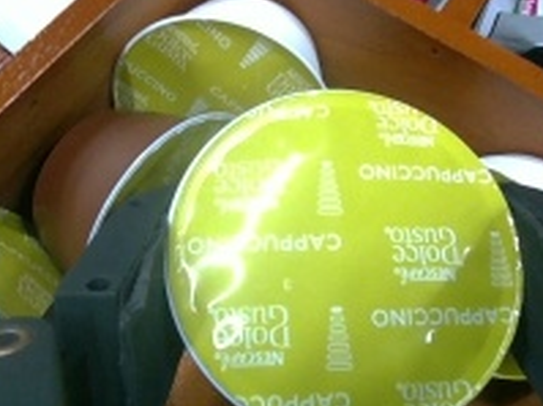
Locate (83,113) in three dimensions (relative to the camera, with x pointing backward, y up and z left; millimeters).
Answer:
(-132, 20, 42)

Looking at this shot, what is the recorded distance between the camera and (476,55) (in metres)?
0.13

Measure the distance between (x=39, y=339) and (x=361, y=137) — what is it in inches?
1.83

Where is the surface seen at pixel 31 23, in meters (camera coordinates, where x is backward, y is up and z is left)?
(-0.129, 0.039, 0.052)

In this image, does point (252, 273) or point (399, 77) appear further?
point (399, 77)

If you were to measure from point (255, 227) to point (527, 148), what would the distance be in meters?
0.09

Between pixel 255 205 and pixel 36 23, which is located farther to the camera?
pixel 36 23

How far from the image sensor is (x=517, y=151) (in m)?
0.14

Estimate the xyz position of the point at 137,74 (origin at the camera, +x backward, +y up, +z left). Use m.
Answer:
(-0.134, 0.029, 0.030)

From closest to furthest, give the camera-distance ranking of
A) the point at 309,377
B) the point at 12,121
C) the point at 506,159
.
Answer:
the point at 309,377 < the point at 12,121 < the point at 506,159

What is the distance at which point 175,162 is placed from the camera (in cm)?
11.1

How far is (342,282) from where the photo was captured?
76 millimetres

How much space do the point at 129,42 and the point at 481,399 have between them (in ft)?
0.39

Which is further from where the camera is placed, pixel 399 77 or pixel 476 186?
pixel 399 77

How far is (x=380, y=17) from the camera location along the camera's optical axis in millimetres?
132

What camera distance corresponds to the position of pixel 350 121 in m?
0.08

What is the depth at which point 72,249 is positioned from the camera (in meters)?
0.11

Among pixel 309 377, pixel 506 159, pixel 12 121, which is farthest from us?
pixel 506 159

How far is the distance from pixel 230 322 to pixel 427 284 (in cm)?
2.6

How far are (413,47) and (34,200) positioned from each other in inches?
3.50

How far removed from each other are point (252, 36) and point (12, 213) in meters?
0.06

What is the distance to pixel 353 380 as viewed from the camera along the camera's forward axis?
74 mm

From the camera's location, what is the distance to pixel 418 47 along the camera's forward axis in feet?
0.43
